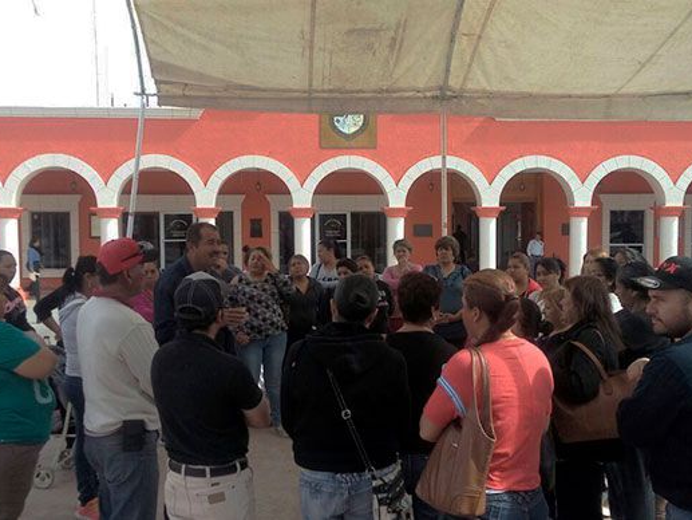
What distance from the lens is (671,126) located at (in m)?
16.2

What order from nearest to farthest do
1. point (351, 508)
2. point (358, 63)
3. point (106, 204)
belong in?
point (351, 508) < point (358, 63) < point (106, 204)

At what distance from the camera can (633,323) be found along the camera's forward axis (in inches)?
134

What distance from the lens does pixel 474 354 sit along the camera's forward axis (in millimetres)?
2394

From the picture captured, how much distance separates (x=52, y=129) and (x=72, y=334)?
12.6 metres

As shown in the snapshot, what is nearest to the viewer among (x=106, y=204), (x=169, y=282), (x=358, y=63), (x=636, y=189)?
(x=169, y=282)

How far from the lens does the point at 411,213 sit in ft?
60.0

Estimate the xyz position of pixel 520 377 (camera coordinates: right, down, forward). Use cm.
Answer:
(62, 42, 243)

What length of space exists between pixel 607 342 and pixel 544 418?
0.72m

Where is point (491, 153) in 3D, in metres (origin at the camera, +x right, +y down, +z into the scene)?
(3.49, -2.54, 16.16)

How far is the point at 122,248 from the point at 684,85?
4.57 m

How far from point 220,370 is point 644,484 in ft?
6.99

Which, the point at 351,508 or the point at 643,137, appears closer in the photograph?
the point at 351,508

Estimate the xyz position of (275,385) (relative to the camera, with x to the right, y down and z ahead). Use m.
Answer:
(-0.64, 1.13, 6.09)

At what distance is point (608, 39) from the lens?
15.7ft

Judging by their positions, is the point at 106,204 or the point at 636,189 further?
the point at 636,189

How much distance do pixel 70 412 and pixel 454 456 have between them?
3.62 meters

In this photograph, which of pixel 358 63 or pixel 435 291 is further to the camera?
pixel 358 63

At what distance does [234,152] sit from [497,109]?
11011 mm

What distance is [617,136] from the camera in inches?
639

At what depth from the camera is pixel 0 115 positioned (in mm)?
15010

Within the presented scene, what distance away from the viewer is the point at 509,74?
5.23 m

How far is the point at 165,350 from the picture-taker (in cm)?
260
